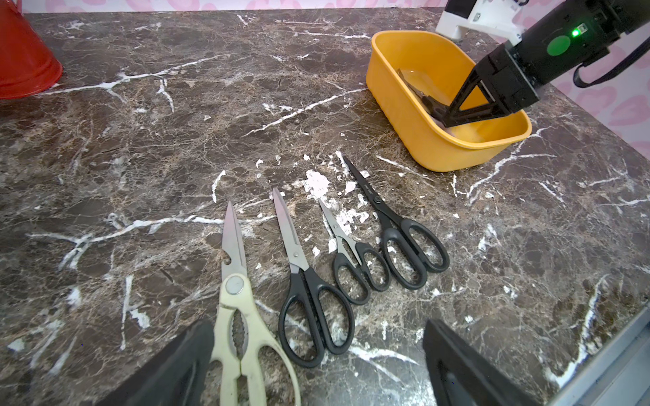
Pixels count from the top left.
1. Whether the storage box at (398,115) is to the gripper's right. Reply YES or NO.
YES
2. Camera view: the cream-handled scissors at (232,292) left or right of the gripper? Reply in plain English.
The cream-handled scissors at (232,292) is positioned to the gripper's left.
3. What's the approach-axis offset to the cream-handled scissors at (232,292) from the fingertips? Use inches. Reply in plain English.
The fingertips would draw even with the cream-handled scissors at (232,292) after a forward move of 3.2 inches.
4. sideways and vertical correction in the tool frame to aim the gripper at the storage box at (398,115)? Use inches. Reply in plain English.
To center the storage box at (398,115) on the tool axis, the gripper moves 4.6 inches right and 1.7 inches up.
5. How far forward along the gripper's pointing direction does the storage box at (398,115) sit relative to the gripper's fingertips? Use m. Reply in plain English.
In the pointing direction, the distance still to close between the jaws and the storage box at (398,115) is 0.282 meters.
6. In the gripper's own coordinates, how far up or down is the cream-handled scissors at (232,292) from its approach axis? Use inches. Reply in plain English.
The gripper's vertical error to the cream-handled scissors at (232,292), expressed in its own frame, is 2.6 inches down.
